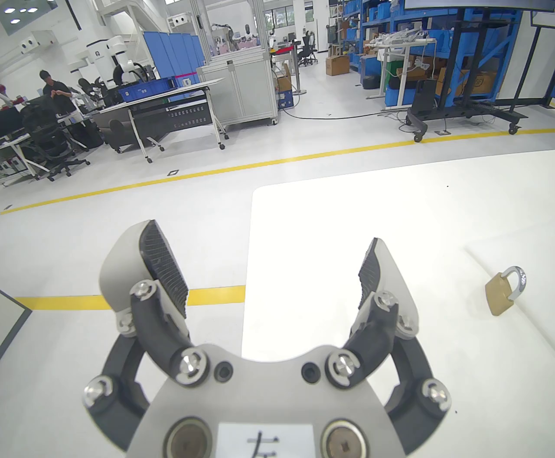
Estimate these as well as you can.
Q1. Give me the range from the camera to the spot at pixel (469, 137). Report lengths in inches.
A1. 72.9 in

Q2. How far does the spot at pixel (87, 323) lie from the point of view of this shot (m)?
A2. 1.157 m

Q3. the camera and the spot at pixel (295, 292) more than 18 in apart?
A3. No

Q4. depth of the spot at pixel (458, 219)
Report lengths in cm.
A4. 35.1 cm

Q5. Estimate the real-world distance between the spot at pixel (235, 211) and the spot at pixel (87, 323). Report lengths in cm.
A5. 118.0 cm

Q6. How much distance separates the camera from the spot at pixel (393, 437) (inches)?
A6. 1.9 in

